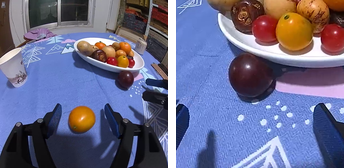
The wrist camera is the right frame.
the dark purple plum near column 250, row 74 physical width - 37 millimeters
